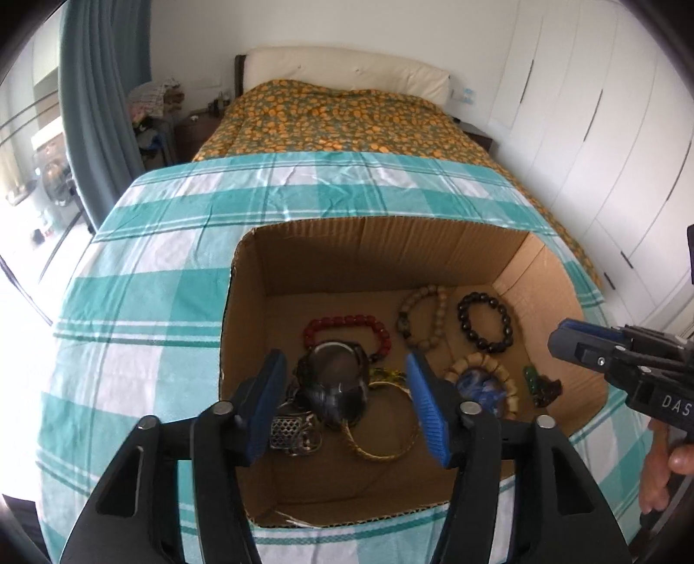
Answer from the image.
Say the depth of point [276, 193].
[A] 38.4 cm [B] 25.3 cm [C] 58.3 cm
A

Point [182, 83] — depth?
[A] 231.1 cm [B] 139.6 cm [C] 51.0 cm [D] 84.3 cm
B

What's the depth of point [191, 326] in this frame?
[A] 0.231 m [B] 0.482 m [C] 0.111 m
A

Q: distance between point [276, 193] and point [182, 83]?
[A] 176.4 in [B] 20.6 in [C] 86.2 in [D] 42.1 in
C

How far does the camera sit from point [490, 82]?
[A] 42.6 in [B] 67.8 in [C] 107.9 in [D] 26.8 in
B

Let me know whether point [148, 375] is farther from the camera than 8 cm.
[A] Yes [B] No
A

